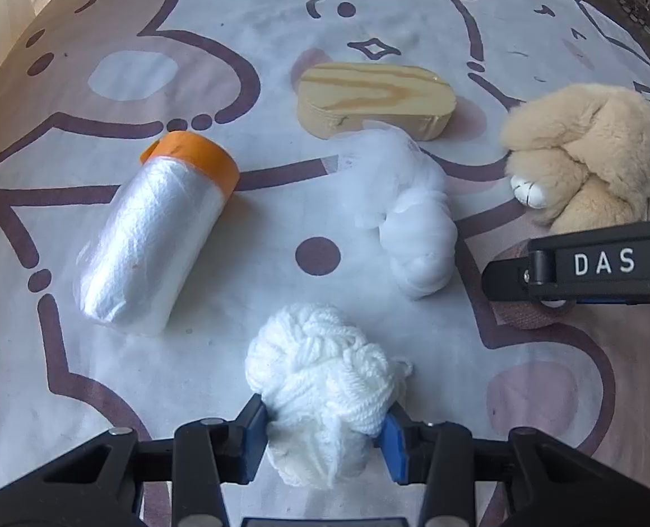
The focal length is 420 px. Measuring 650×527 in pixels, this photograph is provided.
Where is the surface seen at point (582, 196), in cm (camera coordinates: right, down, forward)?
(14.4, -4.1, 20.2)

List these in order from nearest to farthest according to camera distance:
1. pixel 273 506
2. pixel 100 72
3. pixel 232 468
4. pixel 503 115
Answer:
pixel 232 468 < pixel 273 506 < pixel 100 72 < pixel 503 115

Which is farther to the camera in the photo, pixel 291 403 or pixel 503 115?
pixel 503 115

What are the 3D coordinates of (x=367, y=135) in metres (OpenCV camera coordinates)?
(0.020, -0.060, 0.190)

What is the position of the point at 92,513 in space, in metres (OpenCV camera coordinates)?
(-0.040, 0.042, 0.054)

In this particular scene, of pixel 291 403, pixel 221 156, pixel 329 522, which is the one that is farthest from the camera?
pixel 221 156

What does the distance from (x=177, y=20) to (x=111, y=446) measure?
0.979 ft

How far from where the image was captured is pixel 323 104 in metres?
0.215

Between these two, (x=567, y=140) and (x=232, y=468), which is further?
(x=567, y=140)

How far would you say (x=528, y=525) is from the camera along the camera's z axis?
53 millimetres

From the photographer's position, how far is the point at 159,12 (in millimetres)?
268

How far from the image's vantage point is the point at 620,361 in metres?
0.206

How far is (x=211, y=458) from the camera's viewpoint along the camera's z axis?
0.263 feet

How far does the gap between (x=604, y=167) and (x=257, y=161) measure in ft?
0.620

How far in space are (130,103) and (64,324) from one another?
14.0 centimetres

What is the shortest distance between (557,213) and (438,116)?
88mm

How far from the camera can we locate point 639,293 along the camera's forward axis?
0.271ft

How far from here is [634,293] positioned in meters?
0.084

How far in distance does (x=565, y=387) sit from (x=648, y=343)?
90 mm

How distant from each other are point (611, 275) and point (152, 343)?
17.7 centimetres

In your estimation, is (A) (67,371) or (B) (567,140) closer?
(A) (67,371)

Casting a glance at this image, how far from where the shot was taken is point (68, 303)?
0.580 feet

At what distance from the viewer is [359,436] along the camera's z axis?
126 millimetres
